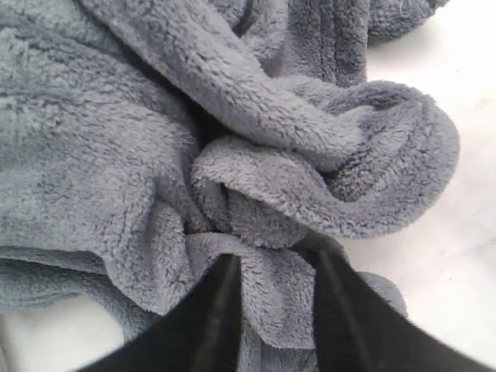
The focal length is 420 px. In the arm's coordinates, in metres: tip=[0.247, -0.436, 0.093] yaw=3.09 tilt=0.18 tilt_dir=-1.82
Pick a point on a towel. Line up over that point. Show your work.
Towel: at (259, 131)
Spot straight below the gripper: (274, 242)
Error right in the image ≈ -0.006 m
Error up in the image ≈ 0.047 m
Image right, in the arm's axes = (cos(yaw), sin(yaw)) = (cos(3.09), sin(3.09)) = (-0.999, 0.052)
Image up, in the arm's axes = (-sin(yaw), cos(yaw)) = (-0.052, -0.999)
Move = error right × image right + error up × image up = -0.006 × (-0.999, 0.052) + 0.047 × (-0.052, -0.999) = (0.004, -0.047) m
Target = tip + move = (0.247, -0.436) + (0.004, -0.047) = (0.251, -0.483) m
Length of the move = √(0.004² + (-0.047)²) = 0.047 m
Lined up to begin with (within 0.02 m)? 0.047 ≥ 0.02, so no
